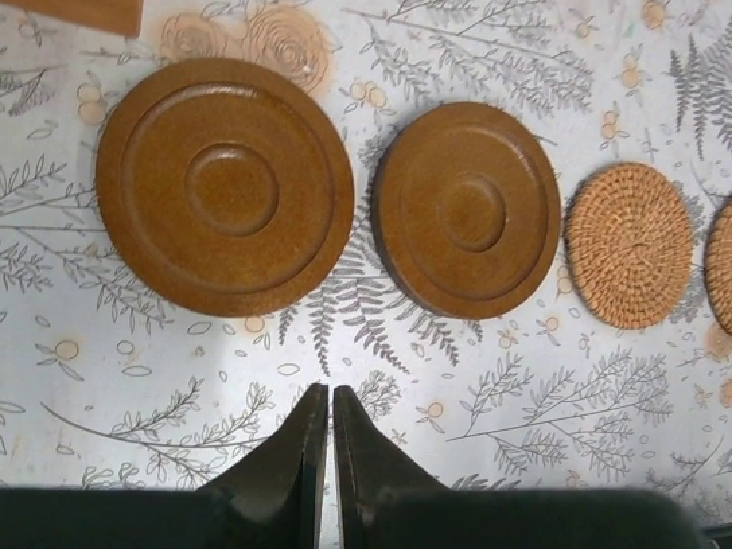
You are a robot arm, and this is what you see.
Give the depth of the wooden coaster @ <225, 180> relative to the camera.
Approximately 8.8 in.
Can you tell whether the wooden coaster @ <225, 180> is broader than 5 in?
No.
